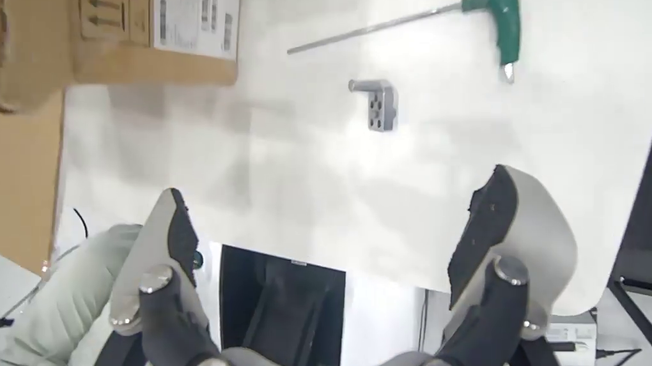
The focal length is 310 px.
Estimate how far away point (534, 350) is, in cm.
7.7
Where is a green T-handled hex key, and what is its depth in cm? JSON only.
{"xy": [504, 7], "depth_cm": 20.5}
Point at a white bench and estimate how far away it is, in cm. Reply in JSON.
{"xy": [314, 138], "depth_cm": 29.7}
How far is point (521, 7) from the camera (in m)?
0.212
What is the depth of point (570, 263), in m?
0.079
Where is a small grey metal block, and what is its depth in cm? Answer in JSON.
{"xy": [381, 104], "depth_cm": 25.3}
